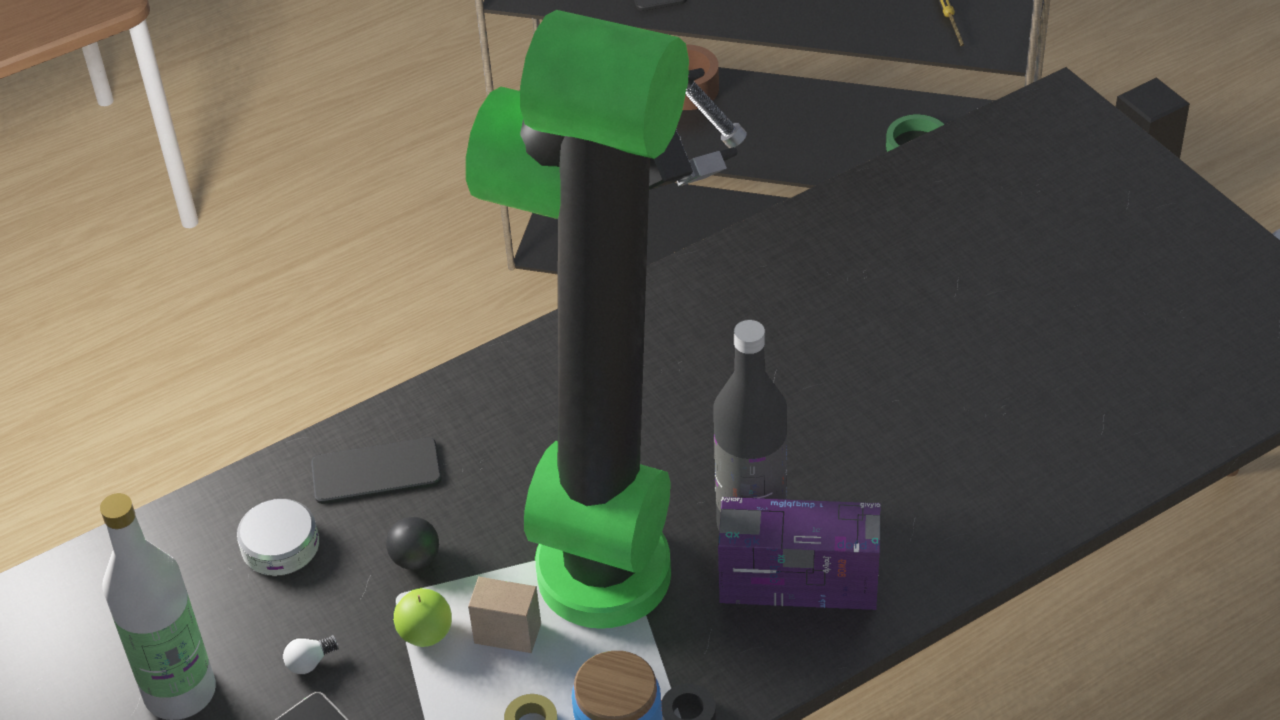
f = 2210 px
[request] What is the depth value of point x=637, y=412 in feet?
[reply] Around 7.2 feet
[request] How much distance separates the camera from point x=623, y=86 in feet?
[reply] Around 6.3 feet
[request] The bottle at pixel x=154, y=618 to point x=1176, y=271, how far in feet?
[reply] Around 4.2 feet
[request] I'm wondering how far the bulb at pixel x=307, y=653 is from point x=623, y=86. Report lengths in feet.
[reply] Around 2.4 feet
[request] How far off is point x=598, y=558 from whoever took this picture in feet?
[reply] Around 7.4 feet
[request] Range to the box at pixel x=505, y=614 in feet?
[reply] Around 7.4 feet
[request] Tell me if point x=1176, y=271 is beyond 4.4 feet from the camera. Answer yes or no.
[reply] Yes
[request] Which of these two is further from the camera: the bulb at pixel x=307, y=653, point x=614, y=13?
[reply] Point x=614, y=13
